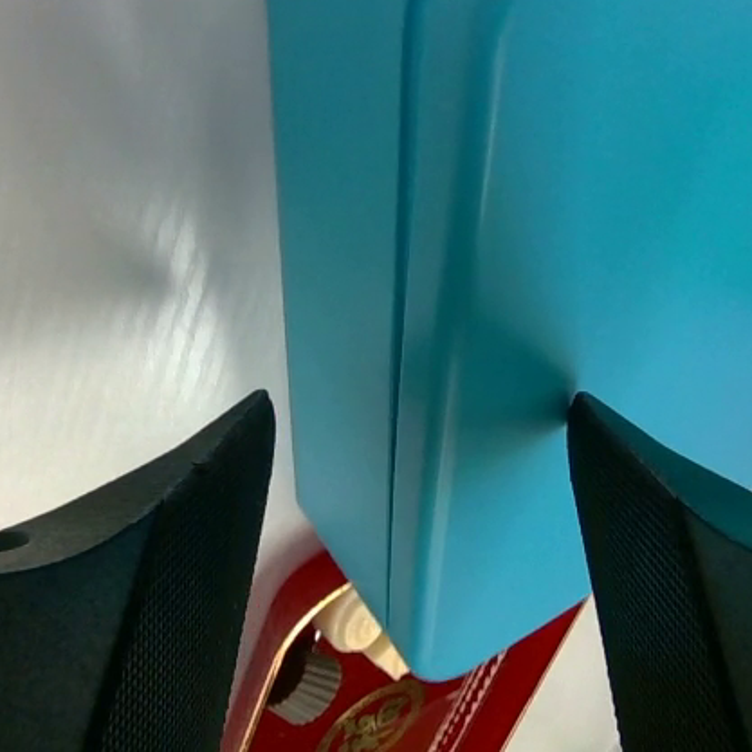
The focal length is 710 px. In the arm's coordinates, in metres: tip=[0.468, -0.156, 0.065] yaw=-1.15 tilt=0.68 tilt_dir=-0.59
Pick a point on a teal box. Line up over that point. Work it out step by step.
Teal box: at (590, 125)
Going straight down, the gripper lands at: (418, 409)
Offset right in the image ~ 0.018 m
Offset up in the image ~ 0.062 m
Image right, in the arm's axes = (cos(yaw), sin(yaw)) = (cos(-1.15), sin(-1.15)) = (0.408, -0.913)
Image up, in the arm's axes = (-sin(yaw), cos(yaw)) = (0.913, 0.408)
Move = offset right * image right + offset up * image up = 0.018 * (0.408, -0.913) + 0.062 * (0.913, 0.408) = (0.064, 0.009) m
Target = tip + move = (0.468, -0.156) + (0.064, 0.009) = (0.532, -0.147) m
Length of the move = sqrt(0.064**2 + 0.009**2) = 0.065 m
Lined up already (within 0.02 m)? 0.065 >= 0.02, so no
